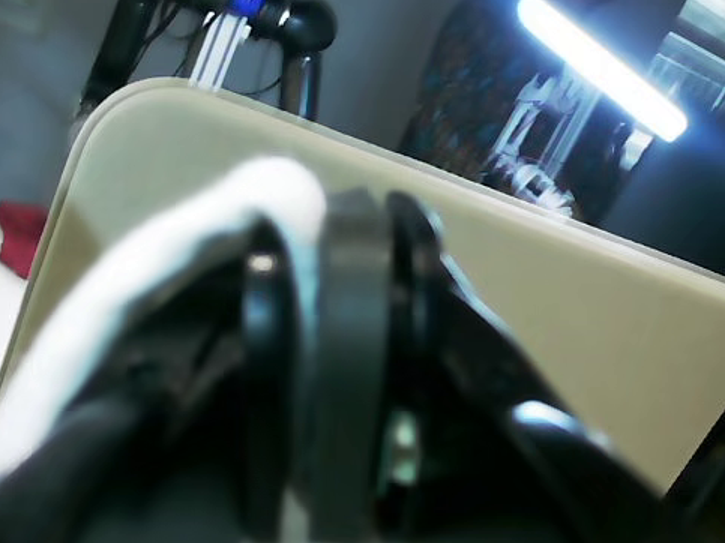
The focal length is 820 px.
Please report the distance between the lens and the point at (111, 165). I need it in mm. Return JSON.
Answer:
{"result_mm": 590}
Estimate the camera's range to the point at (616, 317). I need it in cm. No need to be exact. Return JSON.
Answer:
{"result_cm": 76}
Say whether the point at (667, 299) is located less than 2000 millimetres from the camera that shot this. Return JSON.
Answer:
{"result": true}
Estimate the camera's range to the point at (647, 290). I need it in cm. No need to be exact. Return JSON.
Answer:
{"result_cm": 76}
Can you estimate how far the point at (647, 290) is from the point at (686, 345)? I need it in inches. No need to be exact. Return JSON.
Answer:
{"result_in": 3}
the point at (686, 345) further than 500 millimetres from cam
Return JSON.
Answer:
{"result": true}
